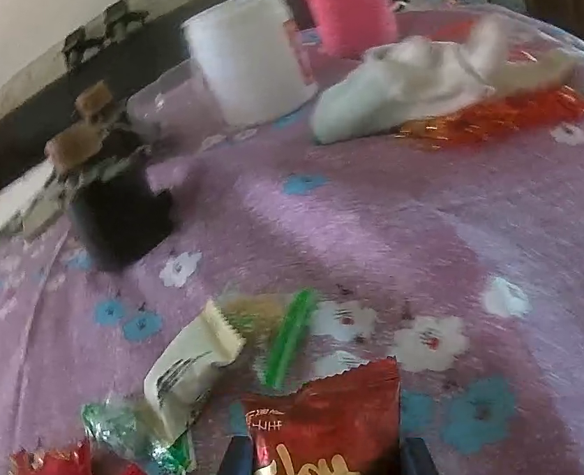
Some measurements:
Q1. Report the depth value at the surface at (548, 97). [millimetres]
A1. 207

Q2. For this image, is the camera closer to the surface at (172, 104) or not, when compared with the surface at (545, 147)?
A2. No

Q3. Give me the range from the camera to the surface at (566, 151). [millimetres]
A3. 188

Q4. how far the surface at (41, 98) from the surface at (566, 151)
[millimetres]
A4. 1641

Q5. Work out how far the surface at (437, 464) is from the camera's viewpoint. [millimetres]
A5. 107

Q6. Okay, how far behind the surface at (117, 221) does the surface at (41, 98) sit? [millimetres]
A6. 1100

Q7. How far apart, point to point, are the surface at (545, 147) and the surface at (117, 221)? [millimetres]
A7. 239

